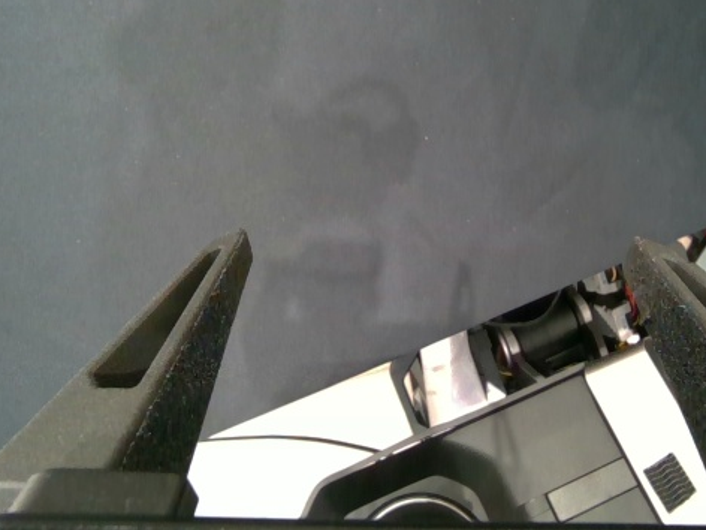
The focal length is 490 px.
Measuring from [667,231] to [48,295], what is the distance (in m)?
0.360

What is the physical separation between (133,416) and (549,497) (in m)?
0.313

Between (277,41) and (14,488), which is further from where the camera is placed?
(277,41)

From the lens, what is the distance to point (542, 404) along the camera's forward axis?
0.330 metres

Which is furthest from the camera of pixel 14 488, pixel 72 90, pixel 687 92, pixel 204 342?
pixel 687 92

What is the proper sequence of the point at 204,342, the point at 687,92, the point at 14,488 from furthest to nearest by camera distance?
the point at 687,92 → the point at 204,342 → the point at 14,488

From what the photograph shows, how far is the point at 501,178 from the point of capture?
0.920 ft

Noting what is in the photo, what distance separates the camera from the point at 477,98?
0.907ft

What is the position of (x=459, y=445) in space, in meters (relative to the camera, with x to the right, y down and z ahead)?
(0.073, 0.123, 0.326)

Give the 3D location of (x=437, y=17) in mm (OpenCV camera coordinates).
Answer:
(49, -141, 272)

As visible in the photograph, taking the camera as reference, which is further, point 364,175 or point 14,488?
point 364,175

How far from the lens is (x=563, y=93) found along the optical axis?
0.920ft

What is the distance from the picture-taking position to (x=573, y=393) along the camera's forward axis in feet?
1.082

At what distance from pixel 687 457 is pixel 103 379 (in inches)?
14.33

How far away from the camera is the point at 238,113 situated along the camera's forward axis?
0.876ft

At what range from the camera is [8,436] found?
267mm

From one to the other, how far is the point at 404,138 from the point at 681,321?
0.203 metres

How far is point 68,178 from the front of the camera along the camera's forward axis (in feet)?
0.862

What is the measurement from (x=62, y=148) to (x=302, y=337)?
158 mm

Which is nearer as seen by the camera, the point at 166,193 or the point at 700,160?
the point at 166,193

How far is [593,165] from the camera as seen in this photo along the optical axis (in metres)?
0.284

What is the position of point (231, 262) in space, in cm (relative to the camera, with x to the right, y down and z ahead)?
(-2.8, -0.1, 11.6)

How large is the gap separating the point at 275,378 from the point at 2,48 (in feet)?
0.712
